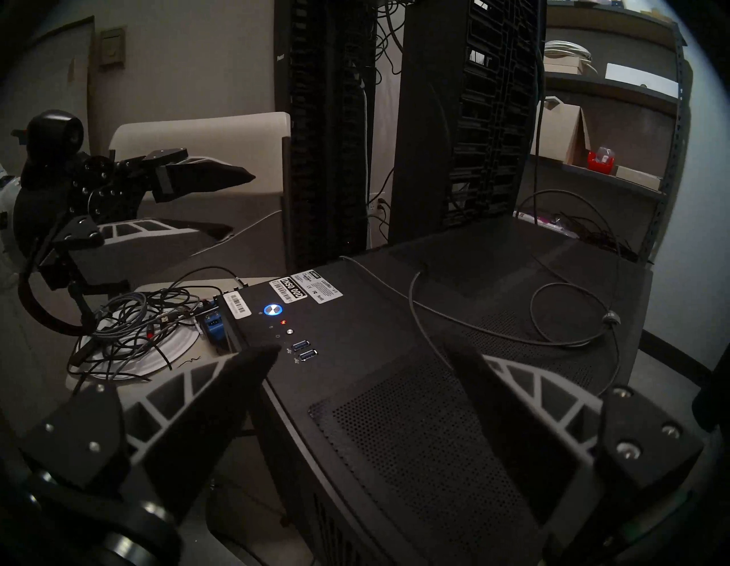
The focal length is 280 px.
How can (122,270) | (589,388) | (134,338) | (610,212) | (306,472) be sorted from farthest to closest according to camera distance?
(610,212) → (134,338) → (589,388) → (306,472) → (122,270)

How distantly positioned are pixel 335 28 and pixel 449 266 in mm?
953

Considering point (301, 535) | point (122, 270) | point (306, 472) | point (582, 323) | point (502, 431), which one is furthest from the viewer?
point (301, 535)

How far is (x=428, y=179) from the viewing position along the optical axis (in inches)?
19.73

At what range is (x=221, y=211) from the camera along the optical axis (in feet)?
3.247

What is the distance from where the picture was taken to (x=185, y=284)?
0.731 metres

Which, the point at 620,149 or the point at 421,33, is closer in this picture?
the point at 421,33

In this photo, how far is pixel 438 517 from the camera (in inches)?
4.87

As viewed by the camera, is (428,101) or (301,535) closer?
(428,101)

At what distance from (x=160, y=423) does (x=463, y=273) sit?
355 mm

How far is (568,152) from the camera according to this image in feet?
3.347

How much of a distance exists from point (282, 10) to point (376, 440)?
116.4 centimetres

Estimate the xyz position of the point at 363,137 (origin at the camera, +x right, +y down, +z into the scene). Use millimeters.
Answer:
(8, -558, 1084)

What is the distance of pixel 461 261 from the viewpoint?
38.9 centimetres

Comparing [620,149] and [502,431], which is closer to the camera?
[502,431]

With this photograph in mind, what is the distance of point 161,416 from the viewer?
6.0cm

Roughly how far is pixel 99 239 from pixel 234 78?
997 millimetres

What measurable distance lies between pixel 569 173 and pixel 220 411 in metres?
1.691

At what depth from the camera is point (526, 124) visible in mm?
566

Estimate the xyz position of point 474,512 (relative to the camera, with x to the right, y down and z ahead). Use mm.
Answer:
(60, 125, 124)

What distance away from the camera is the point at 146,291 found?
68.8 cm

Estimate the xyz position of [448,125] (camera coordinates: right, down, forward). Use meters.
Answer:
(0.145, -0.252, 0.439)

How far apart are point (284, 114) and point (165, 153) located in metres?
0.565
